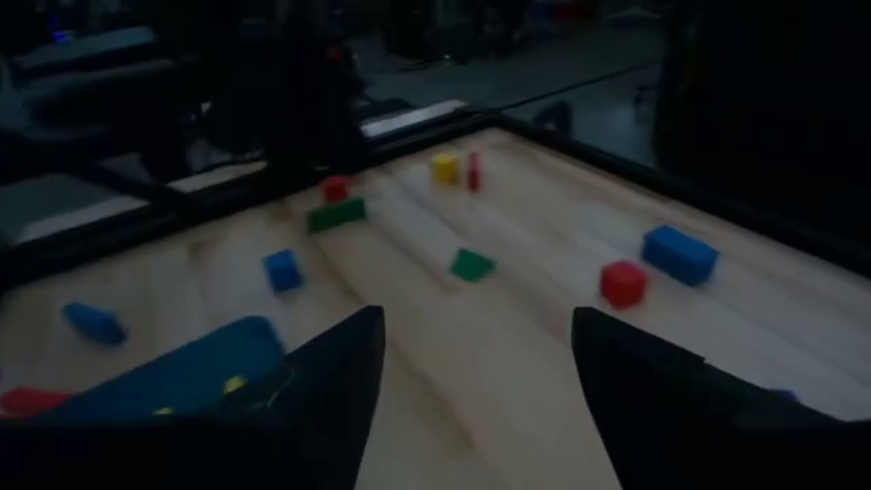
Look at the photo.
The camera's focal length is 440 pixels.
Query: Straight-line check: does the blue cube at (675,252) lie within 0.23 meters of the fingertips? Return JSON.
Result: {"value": false}
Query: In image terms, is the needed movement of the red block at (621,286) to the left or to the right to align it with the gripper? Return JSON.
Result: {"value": "left"}
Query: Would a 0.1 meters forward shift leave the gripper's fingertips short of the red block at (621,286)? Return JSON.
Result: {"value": true}
